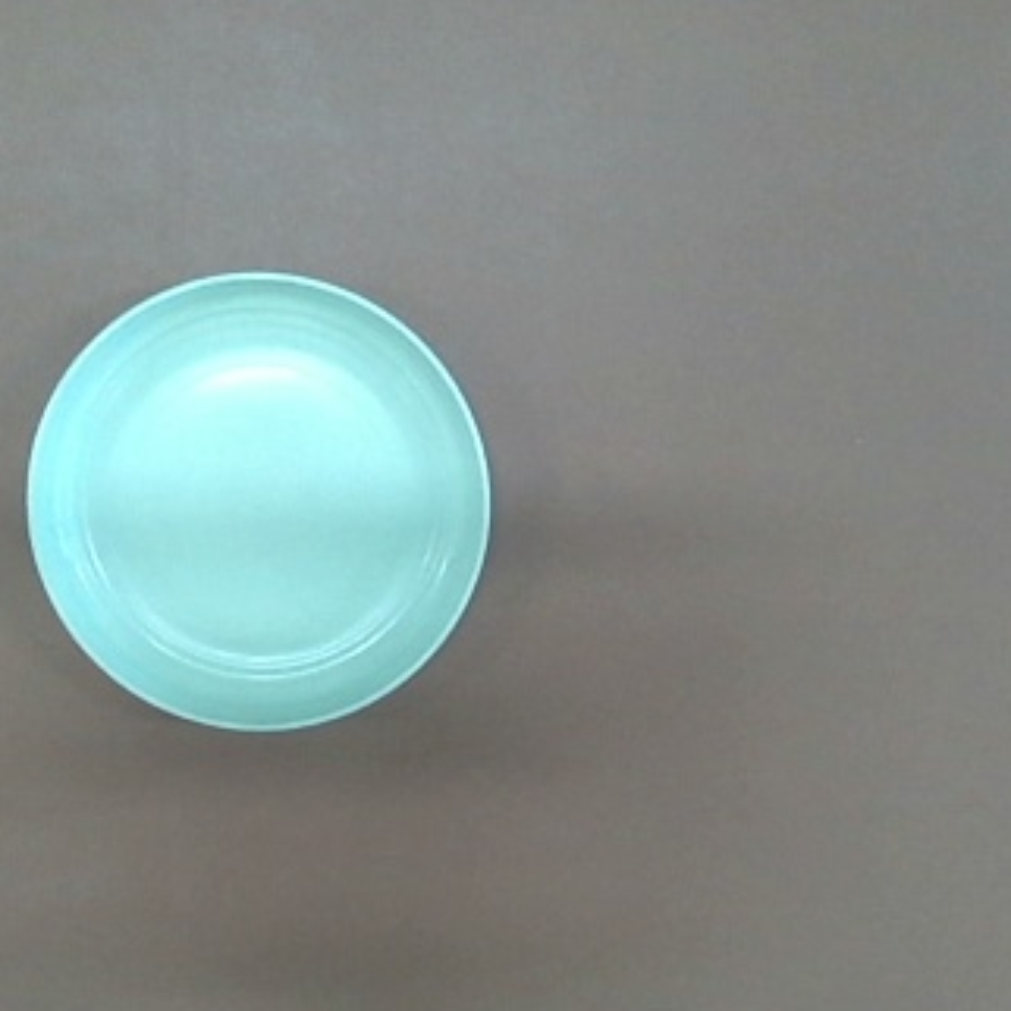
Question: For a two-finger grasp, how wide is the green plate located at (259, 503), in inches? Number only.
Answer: 7.8

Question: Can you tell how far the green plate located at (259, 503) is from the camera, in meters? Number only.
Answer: 0.542

